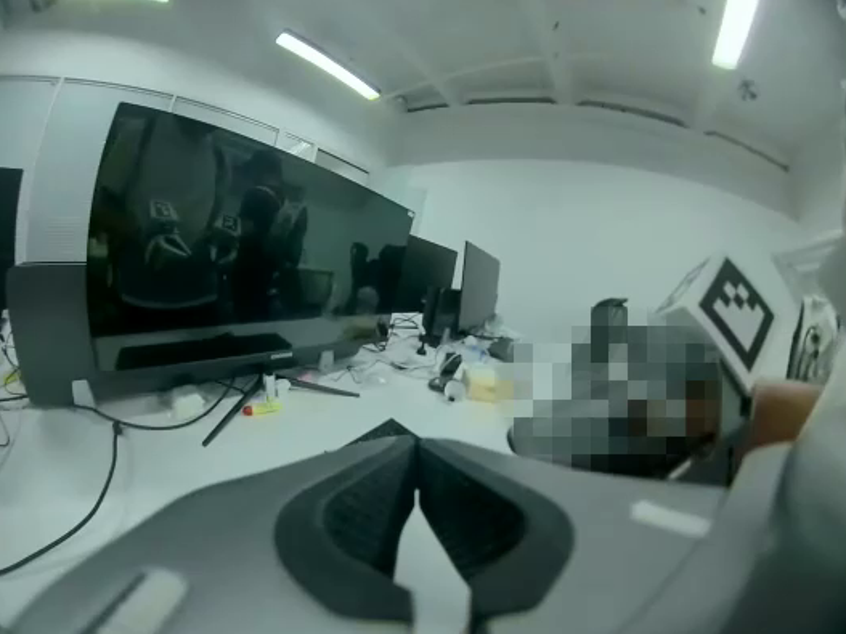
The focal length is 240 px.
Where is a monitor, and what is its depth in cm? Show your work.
Location: (480, 272)
Opposite edges: (475, 327), (483, 251)
Size in pixels = √((483 − 475)² + (327 − 251)²) = 76 px
Actual size ≈ 37.8 cm
Distance from the camera = focal length × actual size / size in pixels = 240 × 37.8 / 76 = 119.4 cm
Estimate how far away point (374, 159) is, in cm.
333.4
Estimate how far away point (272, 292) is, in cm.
38.3
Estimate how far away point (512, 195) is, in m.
2.44
